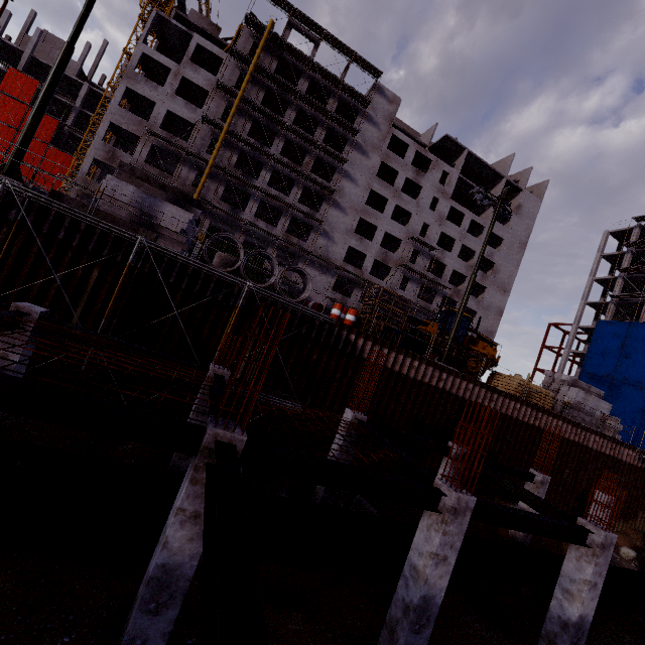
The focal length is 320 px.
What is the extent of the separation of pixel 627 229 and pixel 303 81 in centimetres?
5135

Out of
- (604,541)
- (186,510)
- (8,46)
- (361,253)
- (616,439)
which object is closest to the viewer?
(186,510)

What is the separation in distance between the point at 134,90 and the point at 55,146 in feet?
94.3

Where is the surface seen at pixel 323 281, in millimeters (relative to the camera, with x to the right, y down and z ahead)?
(63, -5098, 40281)

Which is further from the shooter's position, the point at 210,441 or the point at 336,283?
the point at 336,283

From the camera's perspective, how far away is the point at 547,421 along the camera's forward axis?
68.0 ft

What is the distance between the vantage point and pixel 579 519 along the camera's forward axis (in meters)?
8.59

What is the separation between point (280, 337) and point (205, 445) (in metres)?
2.00

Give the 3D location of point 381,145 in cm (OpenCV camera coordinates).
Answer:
(764, -2291, 4178)

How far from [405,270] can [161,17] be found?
38744 millimetres

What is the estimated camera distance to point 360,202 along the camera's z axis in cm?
4128

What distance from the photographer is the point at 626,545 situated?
72.5ft

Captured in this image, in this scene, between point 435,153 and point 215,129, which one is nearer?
point 215,129

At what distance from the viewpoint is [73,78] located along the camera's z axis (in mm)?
50719

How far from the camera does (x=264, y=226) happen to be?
37.6 m

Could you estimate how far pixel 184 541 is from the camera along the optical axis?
4.87 m

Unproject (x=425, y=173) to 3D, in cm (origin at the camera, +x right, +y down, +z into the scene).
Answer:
(1468, -2113, 4584)

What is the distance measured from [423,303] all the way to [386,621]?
136 feet

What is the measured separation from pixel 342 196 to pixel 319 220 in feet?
17.6

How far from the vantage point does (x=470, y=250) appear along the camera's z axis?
49.1 metres

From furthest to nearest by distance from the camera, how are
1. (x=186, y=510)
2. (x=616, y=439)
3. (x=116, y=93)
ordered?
(x=116, y=93), (x=616, y=439), (x=186, y=510)

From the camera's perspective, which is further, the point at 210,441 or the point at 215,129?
the point at 215,129

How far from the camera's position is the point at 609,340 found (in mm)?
43344
